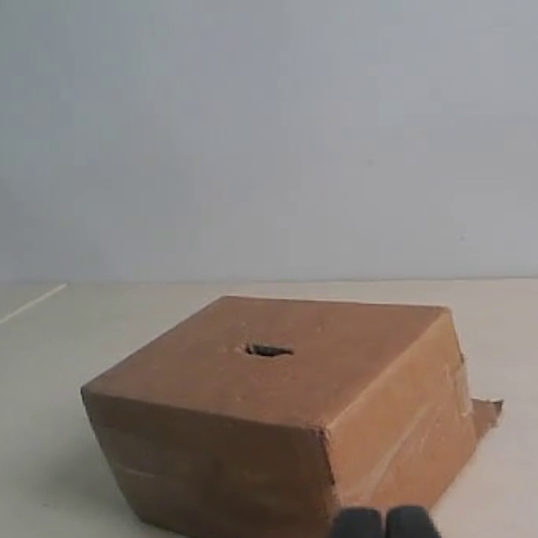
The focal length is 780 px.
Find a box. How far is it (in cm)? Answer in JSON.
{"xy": [271, 415], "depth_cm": 39.7}
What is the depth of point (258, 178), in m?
0.850
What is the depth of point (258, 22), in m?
0.750
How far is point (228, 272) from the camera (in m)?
0.949
